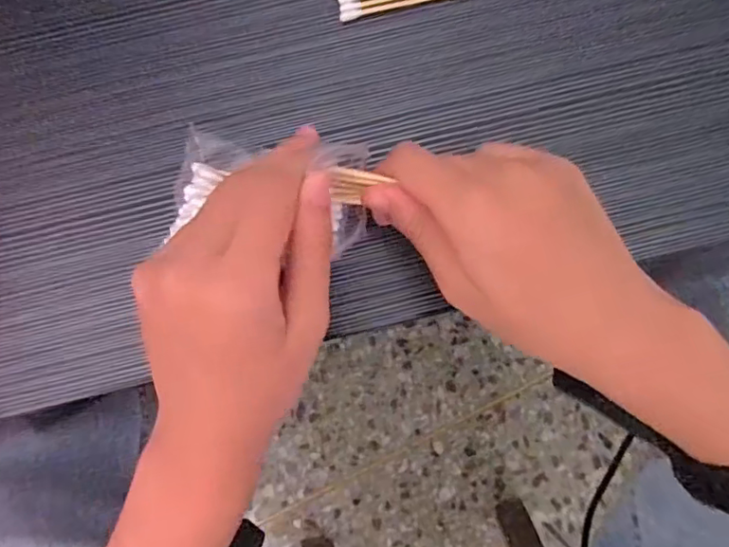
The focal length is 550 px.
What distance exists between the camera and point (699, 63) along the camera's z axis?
0.309m

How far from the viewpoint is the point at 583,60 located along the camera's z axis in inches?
13.09

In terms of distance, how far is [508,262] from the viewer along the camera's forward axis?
20.8 cm

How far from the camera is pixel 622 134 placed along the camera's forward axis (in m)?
0.333

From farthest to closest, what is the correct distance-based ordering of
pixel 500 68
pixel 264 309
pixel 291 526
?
pixel 291 526 > pixel 500 68 > pixel 264 309

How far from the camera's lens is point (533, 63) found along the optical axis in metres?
0.340

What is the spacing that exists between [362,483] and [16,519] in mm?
504

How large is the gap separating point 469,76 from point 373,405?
0.490m

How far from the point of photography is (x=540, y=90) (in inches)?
13.57

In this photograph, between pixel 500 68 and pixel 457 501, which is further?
pixel 457 501

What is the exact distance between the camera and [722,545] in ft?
1.002

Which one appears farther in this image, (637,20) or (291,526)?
(291,526)

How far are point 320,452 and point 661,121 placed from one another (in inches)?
22.08

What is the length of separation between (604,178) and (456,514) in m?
0.531

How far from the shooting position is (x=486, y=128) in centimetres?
35.9

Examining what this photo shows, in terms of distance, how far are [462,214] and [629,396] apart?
0.093 metres

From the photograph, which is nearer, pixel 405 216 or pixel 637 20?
pixel 405 216

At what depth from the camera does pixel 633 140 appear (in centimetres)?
33.1

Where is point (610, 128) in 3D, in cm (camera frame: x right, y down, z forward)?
(14.7, -8.9, 33.6)

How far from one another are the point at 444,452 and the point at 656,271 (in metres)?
0.478

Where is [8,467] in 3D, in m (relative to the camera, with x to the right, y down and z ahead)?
(-0.185, 0.099, 0.282)

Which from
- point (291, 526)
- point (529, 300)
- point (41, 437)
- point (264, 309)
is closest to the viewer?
point (264, 309)

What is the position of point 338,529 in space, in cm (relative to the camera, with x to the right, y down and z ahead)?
(-3.5, 31.4, 72.2)
